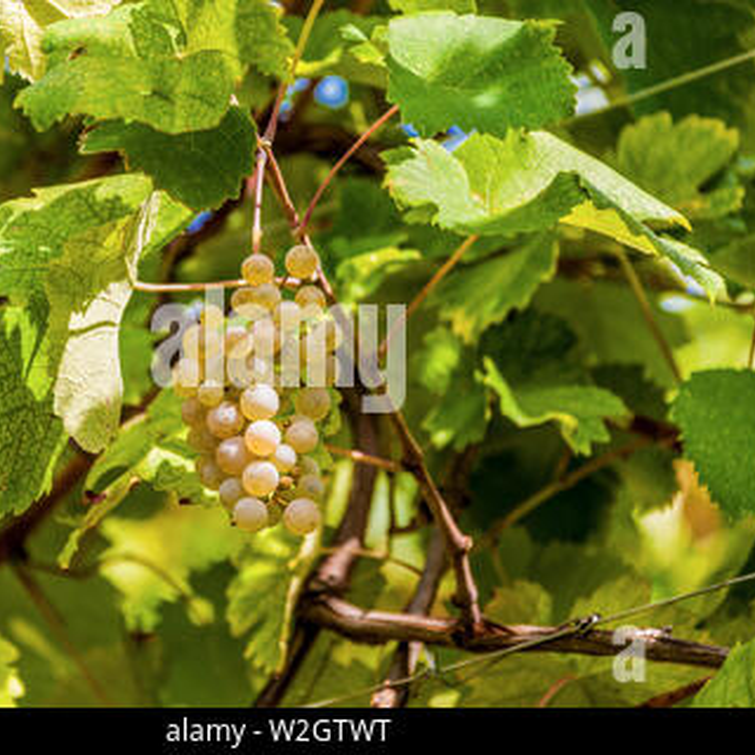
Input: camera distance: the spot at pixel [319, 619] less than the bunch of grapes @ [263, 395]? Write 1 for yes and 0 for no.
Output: 0
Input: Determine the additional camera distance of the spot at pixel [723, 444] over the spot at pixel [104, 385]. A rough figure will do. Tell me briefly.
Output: Around 6 inches deeper.
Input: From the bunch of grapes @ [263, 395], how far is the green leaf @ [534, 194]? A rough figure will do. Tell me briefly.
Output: About 6 inches apart.
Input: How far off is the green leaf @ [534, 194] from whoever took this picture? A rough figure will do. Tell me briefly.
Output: Somewhere near 30 inches.
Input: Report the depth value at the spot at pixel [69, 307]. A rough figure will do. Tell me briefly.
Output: It's 31 inches away.
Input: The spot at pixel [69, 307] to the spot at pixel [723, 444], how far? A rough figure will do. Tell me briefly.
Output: 14 inches
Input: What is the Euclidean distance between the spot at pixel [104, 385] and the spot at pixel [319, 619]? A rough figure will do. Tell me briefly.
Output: Straight line: 11 inches.
